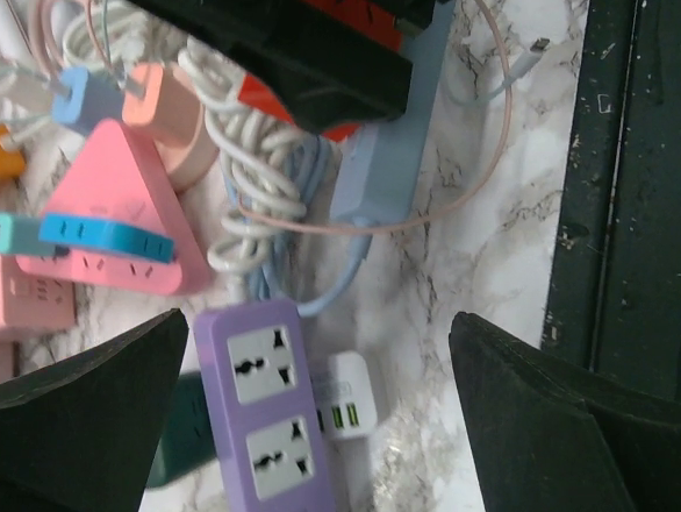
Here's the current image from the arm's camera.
Q1. dist the point at (x=229, y=237) to the pink triangular socket at (x=109, y=205)? Reply in plain English.
A1. The distance separating the point at (x=229, y=237) and the pink triangular socket at (x=109, y=205) is roughly 114 mm.

Q2. dist the point at (x=377, y=305) to the white USB charger at (x=350, y=409)? Reply in plain English.
A2. The distance separating the point at (x=377, y=305) and the white USB charger at (x=350, y=409) is roughly 70 mm.

Q3. dist the purple power strip at (x=269, y=438) to the point at (x=599, y=338)? Reply in plain English.
A3. The distance separating the purple power strip at (x=269, y=438) and the point at (x=599, y=338) is roughly 194 mm.

Q4. dist the point at (x=185, y=389) to the point at (x=394, y=153)? Reply in plain English.
A4. The distance separating the point at (x=185, y=389) and the point at (x=394, y=153) is roughly 176 mm.

Q5. dist the point at (x=602, y=480) to the point at (x=85, y=262)? Reply in plain English.
A5. The distance separating the point at (x=602, y=480) and the point at (x=85, y=262) is roughly 337 mm.

Q6. what depth is the purple power strip at (x=269, y=438) at
Reply in plain English.
A6. In this image, the depth of the purple power strip at (x=269, y=438) is roughly 218 mm.

Q7. Camera distance of the pink triangular socket at (x=109, y=205)? Reply in plain English.
A7. Looking through the camera, the pink triangular socket at (x=109, y=205) is about 313 mm away.

